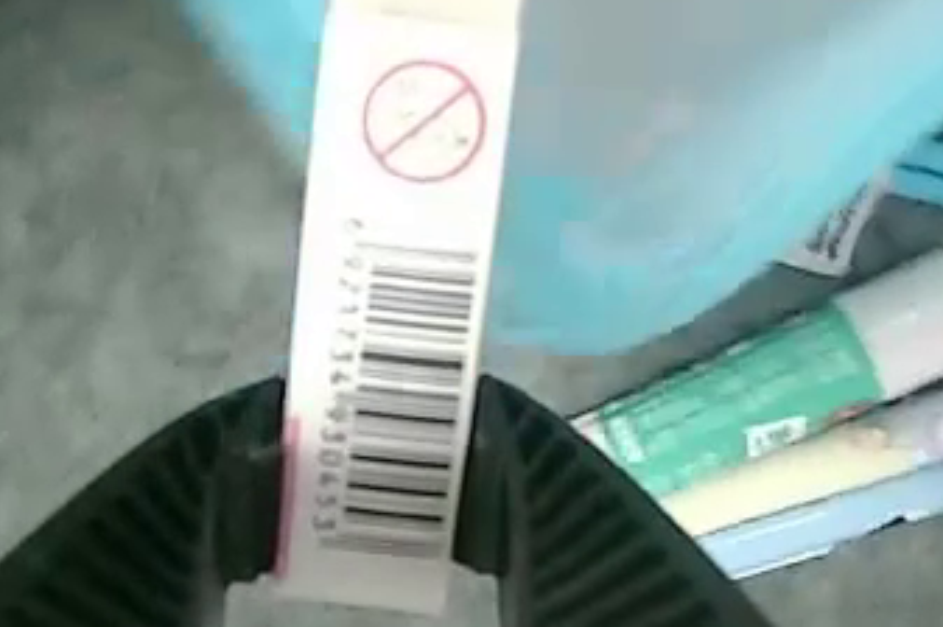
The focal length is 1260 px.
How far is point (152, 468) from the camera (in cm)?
11.0
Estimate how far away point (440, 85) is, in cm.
11.1
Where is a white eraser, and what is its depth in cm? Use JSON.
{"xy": [393, 306], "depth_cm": 11.6}
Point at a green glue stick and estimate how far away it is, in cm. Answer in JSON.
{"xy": [790, 382], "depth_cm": 22.5}
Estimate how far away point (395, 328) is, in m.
0.117
